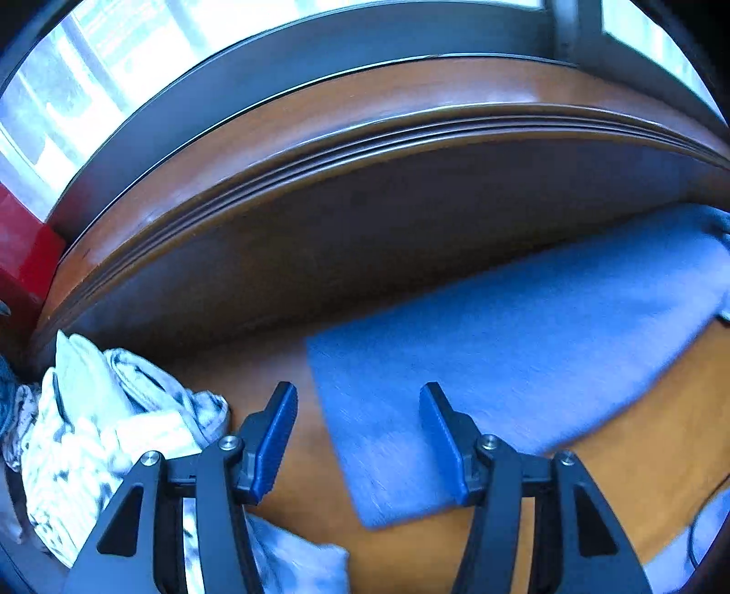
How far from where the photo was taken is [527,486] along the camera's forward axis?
0.058m

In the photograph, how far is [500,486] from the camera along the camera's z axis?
0.053m

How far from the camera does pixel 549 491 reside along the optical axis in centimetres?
5.5

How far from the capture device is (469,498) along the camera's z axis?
0.190ft

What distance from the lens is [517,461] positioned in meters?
0.060
